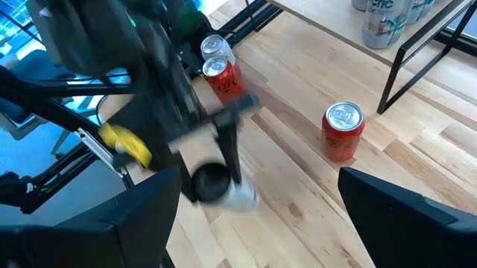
Q: Relative to where the hand is now, is the tall silver printed beverage can at [386, 11] left or right?
A: right
Q: Need depth of the red can at [343, 116] from the camera. In millimeters, please. A rough figure will do. Spell it out.
A: three hundred seventy-three millimetres
Q: How far left/right must the TCP travel to sit in line with the red can at [343, 116], in millimeters? A rough figure will do. Spell it out.
A: right by one hundred forty-five millimetres
Q: Which vertical way does the arm shift, in its camera's picture, to aim straight at the tall silver printed beverage can at [386, 11]?
A: up
